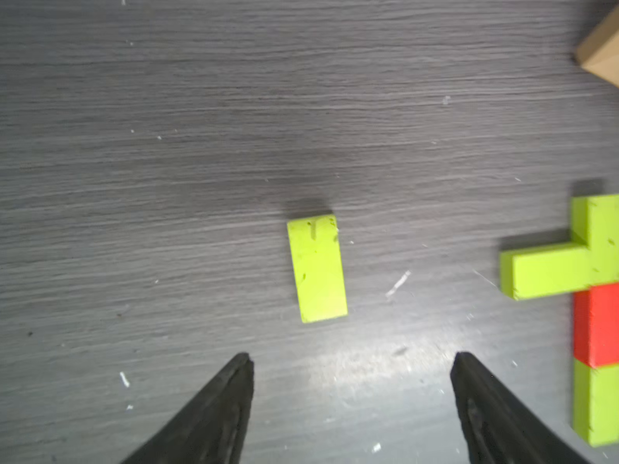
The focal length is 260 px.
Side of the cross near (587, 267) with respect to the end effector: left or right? Confirmed: right.
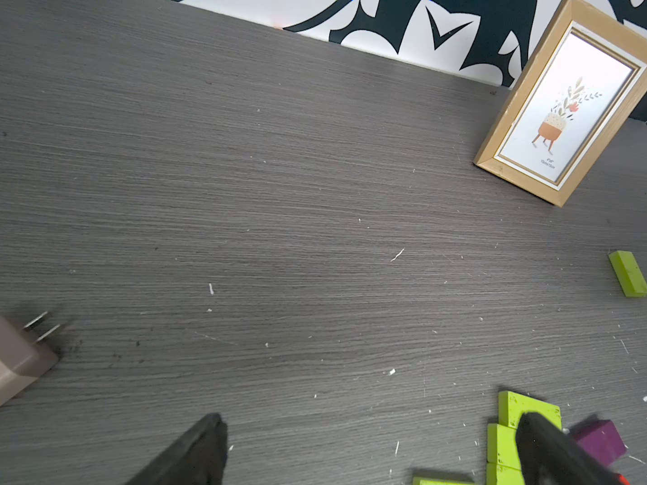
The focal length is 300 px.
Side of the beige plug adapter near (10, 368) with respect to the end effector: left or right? Confirmed: left.
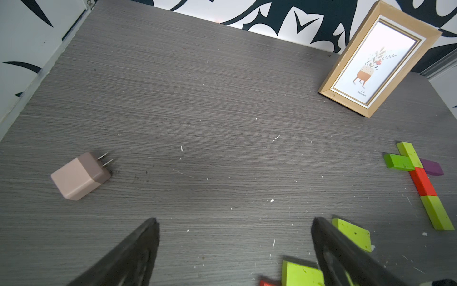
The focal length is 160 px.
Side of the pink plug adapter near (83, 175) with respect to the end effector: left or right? Confirmed: left.
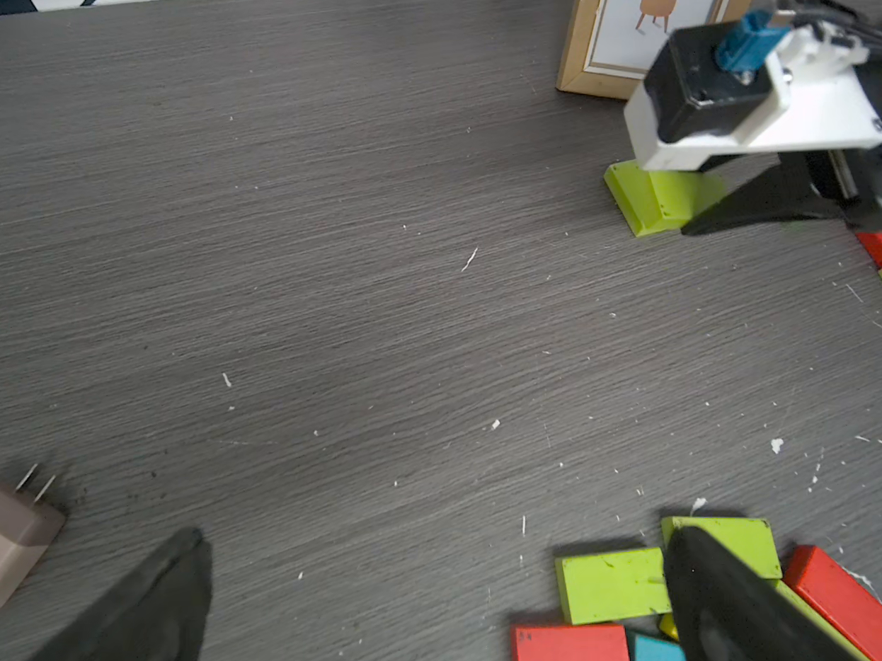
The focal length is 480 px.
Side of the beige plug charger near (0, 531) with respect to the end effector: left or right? Confirmed: left.
